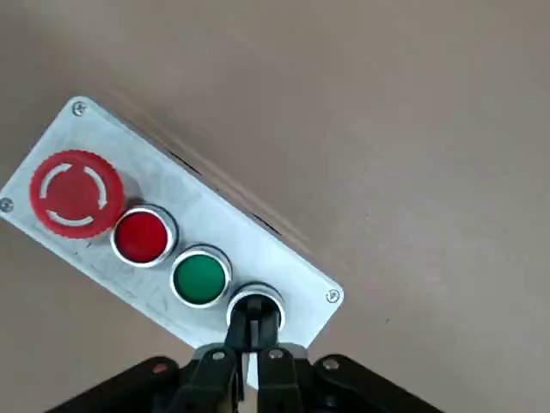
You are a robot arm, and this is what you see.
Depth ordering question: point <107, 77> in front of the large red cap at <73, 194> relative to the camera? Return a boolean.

False

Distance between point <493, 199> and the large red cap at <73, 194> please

26.6 cm

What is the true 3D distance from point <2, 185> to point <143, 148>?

13.2 cm

